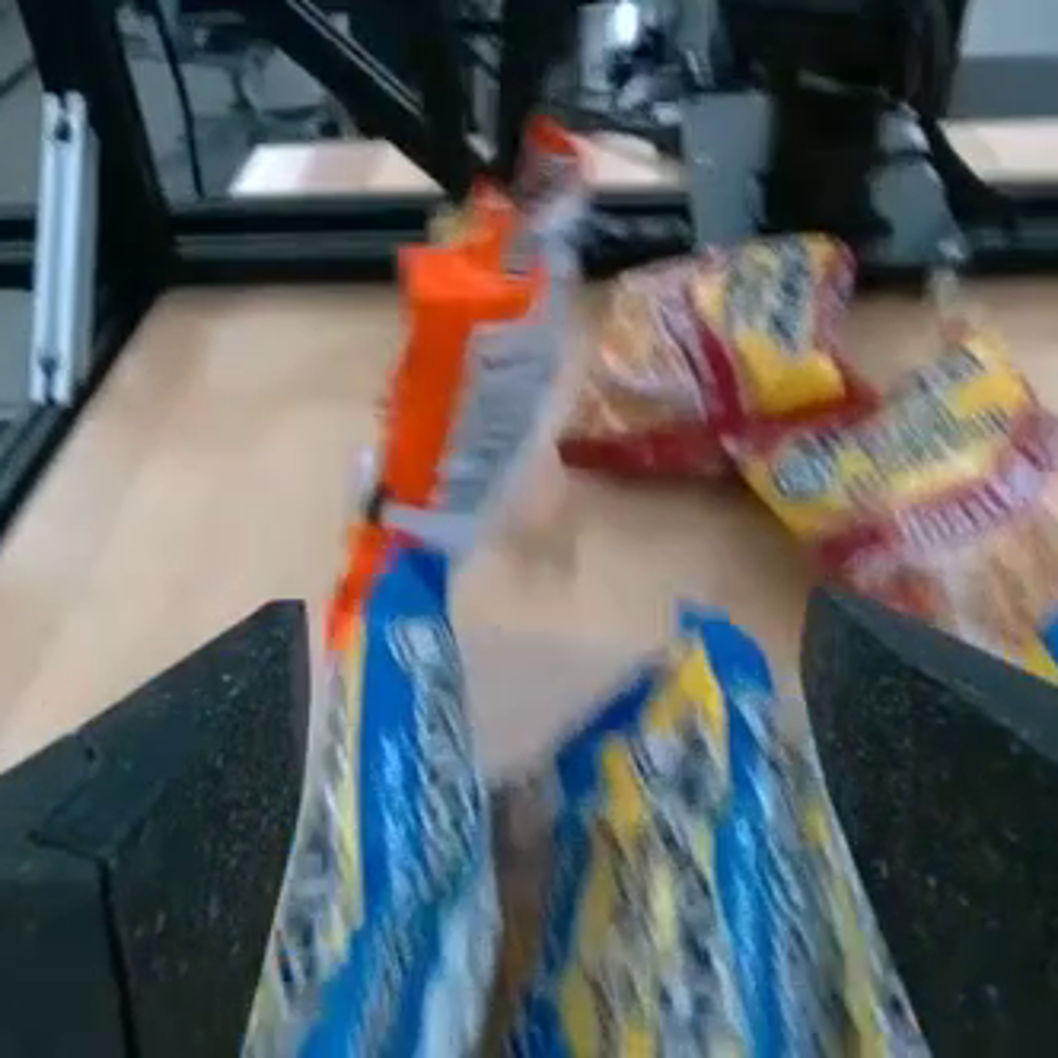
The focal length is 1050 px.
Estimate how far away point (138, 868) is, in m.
0.063
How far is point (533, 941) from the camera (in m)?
0.216
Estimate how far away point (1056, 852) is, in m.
0.067
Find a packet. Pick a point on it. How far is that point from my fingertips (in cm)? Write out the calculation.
Where the fingertips would meet: pixel (551, 666), depth ≈ 10.9 cm
Packet: pixel (715, 371), depth ≈ 39.9 cm
Forward = object depth − fingertip depth = 39.9 − 10.9 = 29.0 cm
Right of the fingertips ≈ 9.1 cm
Down from the fingertips ≈ -6.4 cm
Total distance = √(forward² + right² + down²) = √(29.0² + 9.1² + (-6.4)²) = 31.1 cm
